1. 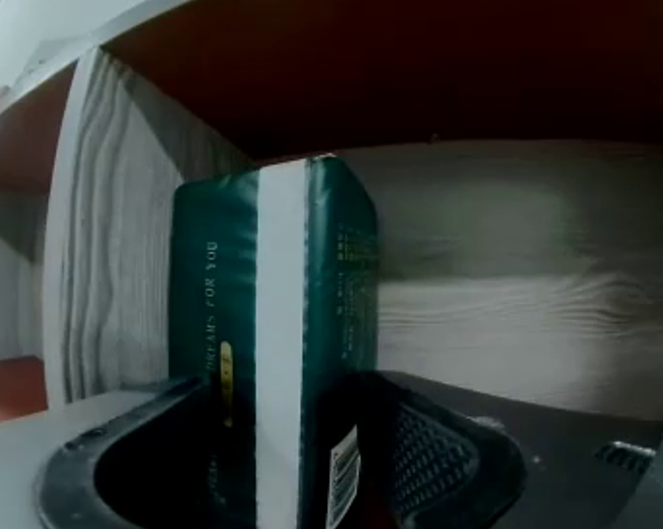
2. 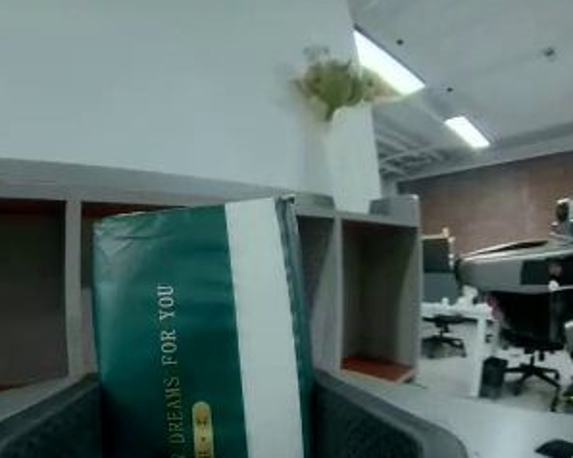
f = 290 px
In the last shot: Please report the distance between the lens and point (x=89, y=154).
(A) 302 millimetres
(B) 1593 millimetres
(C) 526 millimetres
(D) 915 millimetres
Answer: (A) 302 millimetres
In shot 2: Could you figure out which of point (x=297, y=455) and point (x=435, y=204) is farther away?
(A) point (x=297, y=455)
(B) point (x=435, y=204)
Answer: (B) point (x=435, y=204)
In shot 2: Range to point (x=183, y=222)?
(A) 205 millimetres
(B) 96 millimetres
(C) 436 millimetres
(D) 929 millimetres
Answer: (B) 96 millimetres
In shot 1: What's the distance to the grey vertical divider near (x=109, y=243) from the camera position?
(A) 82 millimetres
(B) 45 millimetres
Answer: (A) 82 millimetres
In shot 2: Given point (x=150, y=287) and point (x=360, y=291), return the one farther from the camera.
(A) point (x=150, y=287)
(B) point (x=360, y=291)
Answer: (B) point (x=360, y=291)
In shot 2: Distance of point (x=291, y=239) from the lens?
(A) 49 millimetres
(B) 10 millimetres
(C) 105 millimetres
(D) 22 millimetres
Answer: (C) 105 millimetres
